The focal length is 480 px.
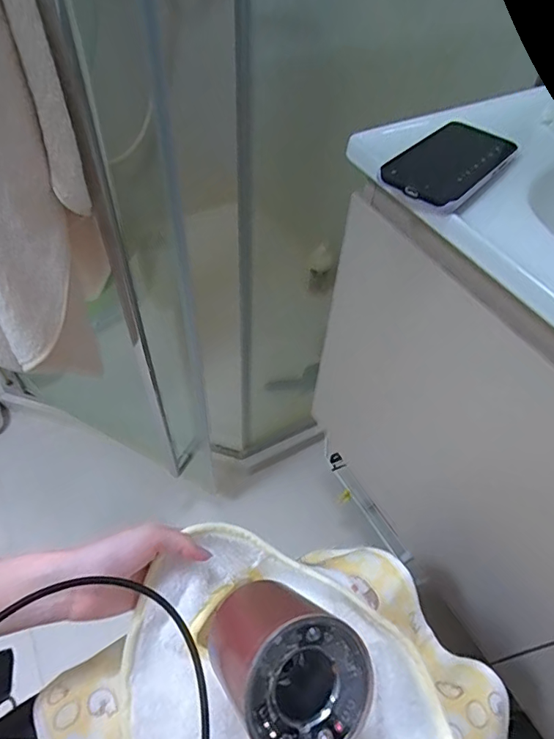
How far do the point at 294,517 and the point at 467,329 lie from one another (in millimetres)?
583

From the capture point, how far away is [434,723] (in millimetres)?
359

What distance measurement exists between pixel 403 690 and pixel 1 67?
0.548m

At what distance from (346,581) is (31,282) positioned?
40.0 cm

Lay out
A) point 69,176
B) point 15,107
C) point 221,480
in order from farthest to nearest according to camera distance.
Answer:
point 221,480 → point 69,176 → point 15,107

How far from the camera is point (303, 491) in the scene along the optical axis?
110.2cm

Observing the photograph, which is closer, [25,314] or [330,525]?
[25,314]

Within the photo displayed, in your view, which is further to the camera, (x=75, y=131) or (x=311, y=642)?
(x=75, y=131)

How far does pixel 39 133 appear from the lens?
0.390 m

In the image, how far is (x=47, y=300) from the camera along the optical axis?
1.514ft

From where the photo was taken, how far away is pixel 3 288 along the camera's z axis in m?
0.418

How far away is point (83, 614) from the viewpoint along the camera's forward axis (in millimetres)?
344

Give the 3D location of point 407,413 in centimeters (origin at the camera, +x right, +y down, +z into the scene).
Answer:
(23.1, 7.9, 85.1)

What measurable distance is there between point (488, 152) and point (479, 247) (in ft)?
0.302

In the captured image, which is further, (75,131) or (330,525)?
(330,525)

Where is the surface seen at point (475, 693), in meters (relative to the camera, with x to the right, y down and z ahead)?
(0.179, 0.293, 0.433)

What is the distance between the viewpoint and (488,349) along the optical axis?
75.0 centimetres

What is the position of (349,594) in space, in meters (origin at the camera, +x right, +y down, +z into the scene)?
(0.066, 0.203, 0.431)

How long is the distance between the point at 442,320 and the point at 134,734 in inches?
25.66

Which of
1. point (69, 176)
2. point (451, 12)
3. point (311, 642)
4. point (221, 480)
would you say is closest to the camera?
point (311, 642)

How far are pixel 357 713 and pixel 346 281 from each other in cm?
48.7

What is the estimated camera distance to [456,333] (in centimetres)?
77.0

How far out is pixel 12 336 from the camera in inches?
18.36
